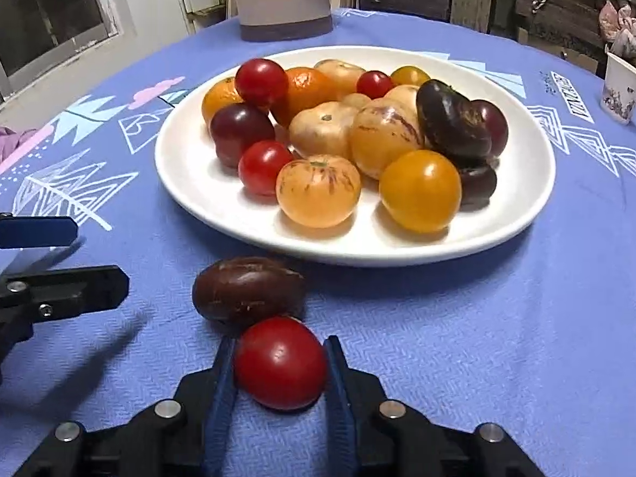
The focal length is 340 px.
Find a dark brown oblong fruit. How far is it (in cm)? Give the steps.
Location: (248, 293)
Opposite edges: (195, 307), (303, 276)
Size in the image = √((303 - 195)² + (307 - 276)²) = 112 px
Real size ≈ 4.1 cm
Distance from the camera = focal length · real size / size in the image = 340 · 4.1 / 112 = 12.4 cm
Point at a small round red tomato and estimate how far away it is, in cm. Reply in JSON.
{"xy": [281, 363], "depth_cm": 10.3}
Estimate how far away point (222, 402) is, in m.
0.09
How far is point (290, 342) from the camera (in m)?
0.11
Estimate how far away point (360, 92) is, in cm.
20.7
